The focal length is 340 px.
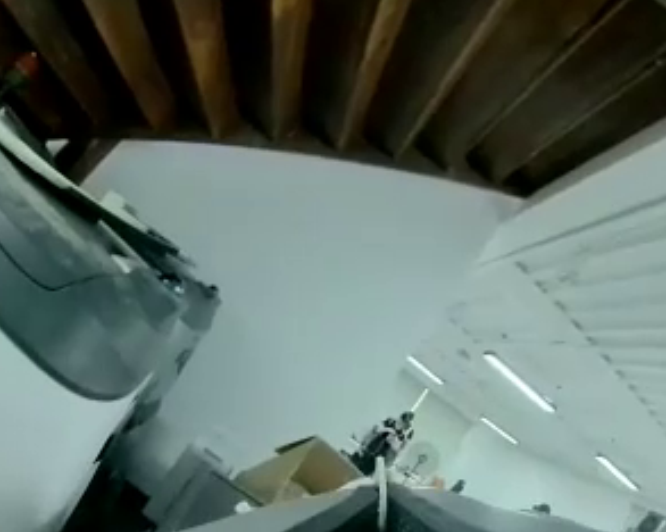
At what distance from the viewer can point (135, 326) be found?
372 mm

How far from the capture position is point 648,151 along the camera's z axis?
92.5 cm

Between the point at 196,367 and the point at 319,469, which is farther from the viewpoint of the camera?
the point at 196,367

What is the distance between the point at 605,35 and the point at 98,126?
204.2 cm

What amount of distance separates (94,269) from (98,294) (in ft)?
0.105

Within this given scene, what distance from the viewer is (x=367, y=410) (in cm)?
153.0

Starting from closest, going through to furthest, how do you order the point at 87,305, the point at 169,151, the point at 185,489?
the point at 87,305 → the point at 185,489 → the point at 169,151

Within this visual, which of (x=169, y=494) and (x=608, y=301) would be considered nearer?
(x=169, y=494)

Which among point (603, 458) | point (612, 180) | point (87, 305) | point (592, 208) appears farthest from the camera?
point (603, 458)

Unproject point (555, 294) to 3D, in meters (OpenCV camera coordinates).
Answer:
(1.709, 0.181, 2.325)

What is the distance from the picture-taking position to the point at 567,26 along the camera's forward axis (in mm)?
764

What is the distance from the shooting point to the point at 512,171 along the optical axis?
5.082ft

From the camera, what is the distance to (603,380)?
2.554 meters

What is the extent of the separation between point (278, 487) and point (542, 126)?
1.611 m

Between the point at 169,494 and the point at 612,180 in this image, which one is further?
the point at 612,180

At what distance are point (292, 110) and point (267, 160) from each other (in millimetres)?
262

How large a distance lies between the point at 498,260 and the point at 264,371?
163.5cm

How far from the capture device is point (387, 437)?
4432mm

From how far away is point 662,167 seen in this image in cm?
91.8

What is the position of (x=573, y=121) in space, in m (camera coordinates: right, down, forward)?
(0.899, -0.586, 1.110)

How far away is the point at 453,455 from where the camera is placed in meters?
5.998

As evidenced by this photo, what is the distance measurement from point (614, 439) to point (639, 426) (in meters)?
0.920

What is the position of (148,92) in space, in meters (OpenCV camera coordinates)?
(-0.748, -0.717, 1.285)
